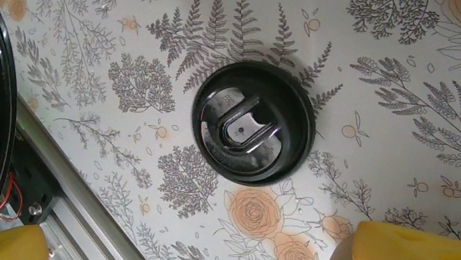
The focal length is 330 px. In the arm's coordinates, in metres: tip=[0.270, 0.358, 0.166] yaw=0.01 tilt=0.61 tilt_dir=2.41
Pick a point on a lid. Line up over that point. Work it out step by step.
Lid: pixel (253, 111)
Where the gripper would land: (293, 159)
Gap right in the image ≈ -0.026 m
Gap up in the image ≈ 0.032 m
Image right, in the arm's axes = (cos(yaw), sin(yaw)) = (cos(0.01), sin(0.01)) = (1.000, 0.010)
Image up, in the arm's axes = (-sin(yaw), cos(yaw)) = (-0.010, 1.000)
Move = gap right * image right + gap up * image up = -0.026 * (1.000, 0.010) + 0.032 * (-0.010, 1.000) = (-0.026, 0.032) m
New position = tip + move = (0.270, 0.358) + (-0.026, 0.032) = (0.244, 0.390) m
Distance to move = sqrt((-0.026)^2 + 0.032^2) = 0.041 m
Lined up before the move (within 0.02 m)? 0.041 >= 0.02, so no
